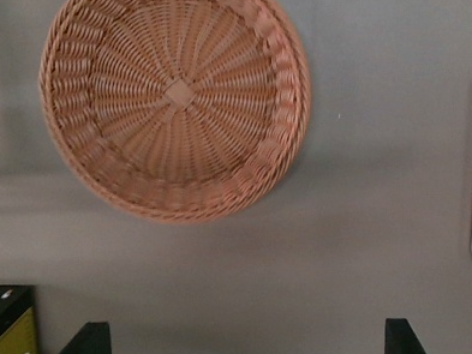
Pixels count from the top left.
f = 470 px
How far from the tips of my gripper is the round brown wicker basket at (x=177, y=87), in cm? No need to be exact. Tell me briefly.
Straight-line range from the fingertips to the round brown wicker basket at (x=177, y=87): 42cm.

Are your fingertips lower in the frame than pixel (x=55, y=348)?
No.

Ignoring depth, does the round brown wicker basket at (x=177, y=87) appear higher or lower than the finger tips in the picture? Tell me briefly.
In the picture, the round brown wicker basket at (x=177, y=87) appears higher than the finger tips.

